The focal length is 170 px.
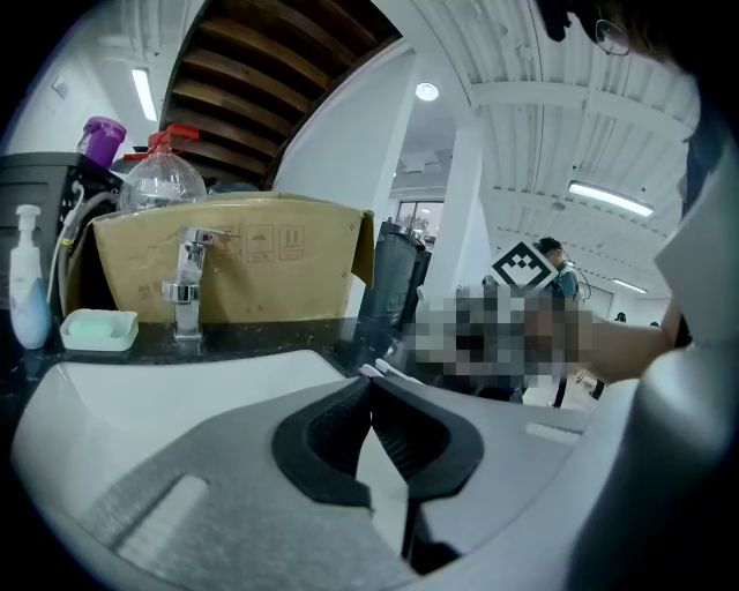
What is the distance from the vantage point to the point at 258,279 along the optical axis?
311 mm

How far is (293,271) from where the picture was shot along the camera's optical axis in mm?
354

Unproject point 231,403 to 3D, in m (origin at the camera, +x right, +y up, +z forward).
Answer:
(-0.155, -0.125, 0.148)

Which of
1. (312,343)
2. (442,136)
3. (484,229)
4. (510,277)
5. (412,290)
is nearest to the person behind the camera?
(510,277)

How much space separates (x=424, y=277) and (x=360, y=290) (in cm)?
95.5

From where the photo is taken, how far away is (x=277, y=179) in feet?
5.778

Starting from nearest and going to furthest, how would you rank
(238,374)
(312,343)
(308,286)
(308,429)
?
1. (308,429)
2. (238,374)
3. (312,343)
4. (308,286)

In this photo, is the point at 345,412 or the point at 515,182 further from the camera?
the point at 515,182

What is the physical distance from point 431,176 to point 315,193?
3833mm

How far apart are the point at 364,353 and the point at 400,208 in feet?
17.657

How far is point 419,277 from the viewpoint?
160.8 cm

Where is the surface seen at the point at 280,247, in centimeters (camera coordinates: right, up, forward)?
(-17.2, 8.9, 31.2)

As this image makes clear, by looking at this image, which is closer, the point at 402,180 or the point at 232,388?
the point at 232,388

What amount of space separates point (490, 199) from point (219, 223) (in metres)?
3.708

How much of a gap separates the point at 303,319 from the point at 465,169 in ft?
5.785

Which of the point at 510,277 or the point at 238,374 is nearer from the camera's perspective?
the point at 510,277

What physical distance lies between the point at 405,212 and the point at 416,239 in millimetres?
4211

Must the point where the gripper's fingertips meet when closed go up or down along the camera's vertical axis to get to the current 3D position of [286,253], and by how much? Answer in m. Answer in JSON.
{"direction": "up", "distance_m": 0.133}

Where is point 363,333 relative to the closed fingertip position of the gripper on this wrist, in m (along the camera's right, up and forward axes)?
(-0.023, -0.052, 0.343)

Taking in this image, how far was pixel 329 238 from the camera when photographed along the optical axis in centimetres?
37.2

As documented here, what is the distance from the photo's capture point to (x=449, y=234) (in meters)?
1.337

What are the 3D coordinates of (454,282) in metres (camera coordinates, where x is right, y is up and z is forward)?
(0.695, 0.089, 1.330)

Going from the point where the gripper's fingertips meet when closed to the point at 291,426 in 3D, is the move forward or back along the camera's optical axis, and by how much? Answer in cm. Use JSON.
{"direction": "back", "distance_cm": 5.6}

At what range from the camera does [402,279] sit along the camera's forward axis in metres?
1.233

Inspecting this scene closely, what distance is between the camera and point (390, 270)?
3.615 ft

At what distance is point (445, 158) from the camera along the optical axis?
294.3 centimetres

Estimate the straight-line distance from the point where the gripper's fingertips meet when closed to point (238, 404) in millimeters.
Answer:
177
